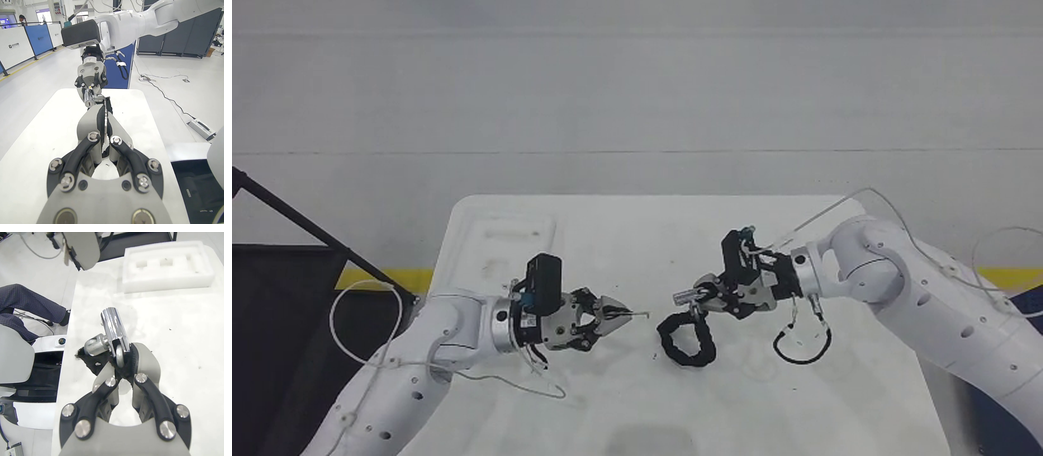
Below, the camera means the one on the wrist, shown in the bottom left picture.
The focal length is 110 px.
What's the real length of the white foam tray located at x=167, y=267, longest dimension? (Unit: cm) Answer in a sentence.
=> The maximum extent of the white foam tray located at x=167, y=267 is roughly 29.7 cm.
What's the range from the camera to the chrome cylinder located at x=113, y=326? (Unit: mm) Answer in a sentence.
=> The chrome cylinder located at x=113, y=326 is at a depth of 96 mm.
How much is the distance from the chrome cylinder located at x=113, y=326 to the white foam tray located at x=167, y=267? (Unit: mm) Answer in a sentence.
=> The distance from the chrome cylinder located at x=113, y=326 to the white foam tray located at x=167, y=267 is 426 mm.
